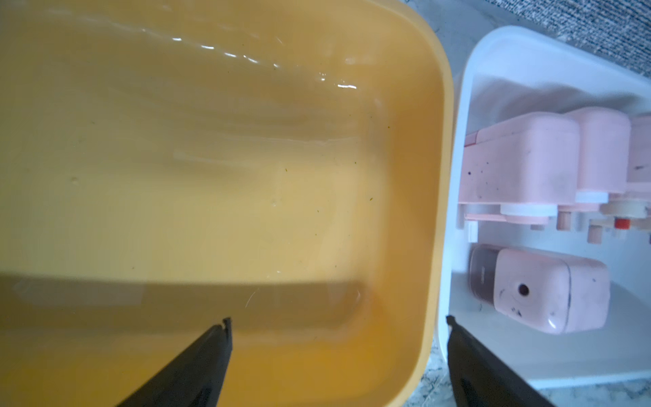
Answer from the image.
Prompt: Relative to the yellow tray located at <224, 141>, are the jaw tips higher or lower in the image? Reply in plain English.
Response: In the image, the jaw tips appear lower than the yellow tray located at <224, 141>.

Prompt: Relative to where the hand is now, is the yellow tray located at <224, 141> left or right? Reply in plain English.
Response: The lateral correction needed for the yellow tray located at <224, 141> is to the left.

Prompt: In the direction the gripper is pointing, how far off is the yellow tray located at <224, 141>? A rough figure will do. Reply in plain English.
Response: Depth-wise, along the approach, the yellow tray located at <224, 141> lies in front of the fingers by 5 in.

